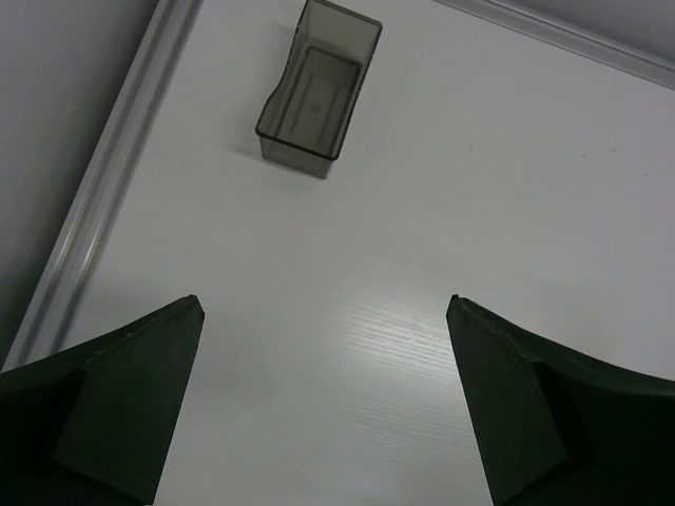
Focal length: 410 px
Left of the end effector or right of it, where's the grey translucent tray @ (301, 129)?
(A) left
(B) right
A
Work out how far the grey translucent tray @ (301, 129) is from the camera's viewpoint.
(A) 26.2cm
(B) 75.3cm
(C) 44.4cm
(D) 15.5cm
C
